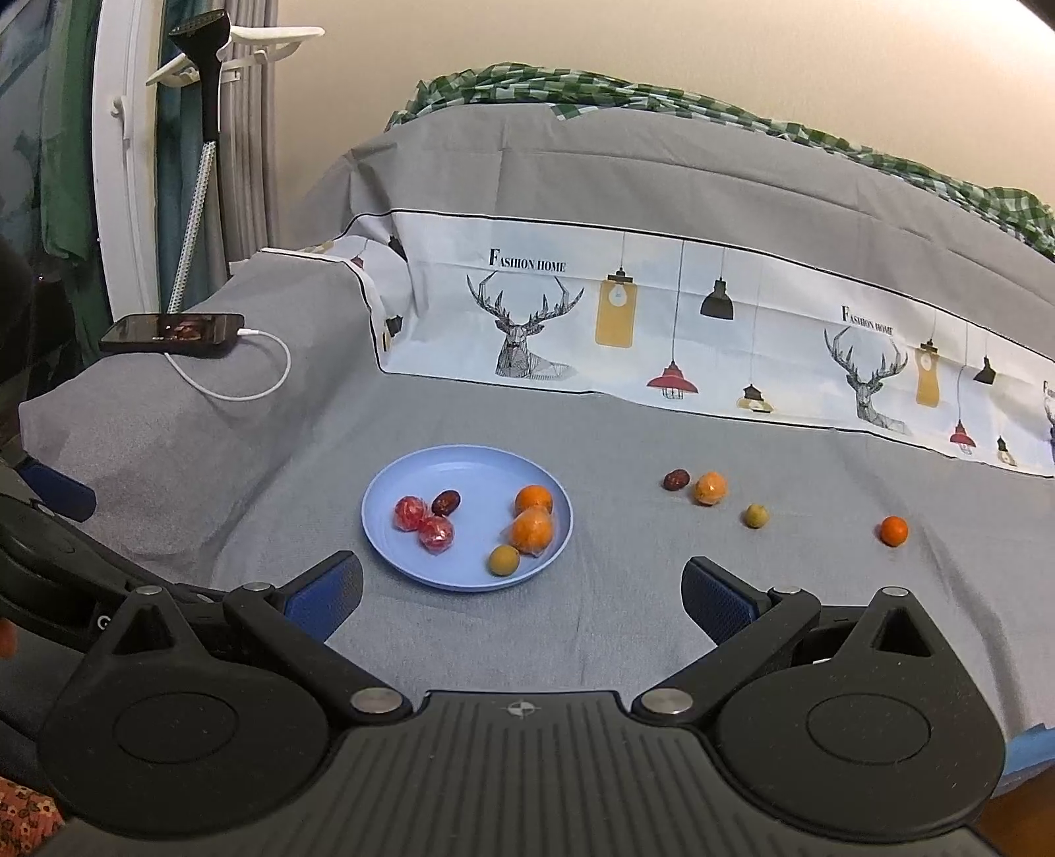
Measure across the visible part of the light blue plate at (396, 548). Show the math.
True size ≈ 19.9 cm
Edge pixels: (361, 518), (573, 518)
Size in pixels = 573 - 361 = 212 px
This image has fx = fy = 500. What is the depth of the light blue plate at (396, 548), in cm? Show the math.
Depth = focal length * true size / size in pixels = 500 * 19.9 / 212 = 46.9 cm
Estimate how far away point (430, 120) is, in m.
0.75
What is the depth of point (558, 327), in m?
0.79
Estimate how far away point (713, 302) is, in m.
0.75
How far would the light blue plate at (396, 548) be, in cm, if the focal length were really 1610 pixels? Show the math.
Depth = focal length * true size / size in pixels = 1610 * 19.9 / 212 = 151.1 cm
